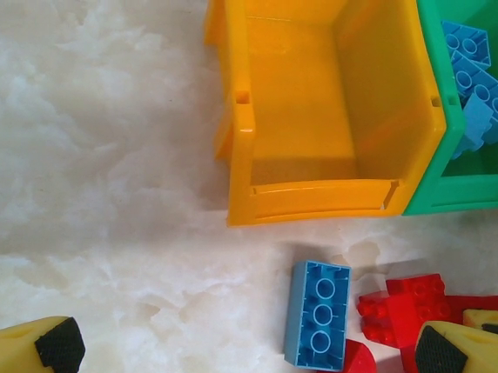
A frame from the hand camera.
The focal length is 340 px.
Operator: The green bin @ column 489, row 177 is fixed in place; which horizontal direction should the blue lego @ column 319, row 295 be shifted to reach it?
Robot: right
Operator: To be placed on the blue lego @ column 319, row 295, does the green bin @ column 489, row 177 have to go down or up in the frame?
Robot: down
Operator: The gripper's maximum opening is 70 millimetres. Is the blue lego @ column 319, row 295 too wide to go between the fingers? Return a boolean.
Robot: false
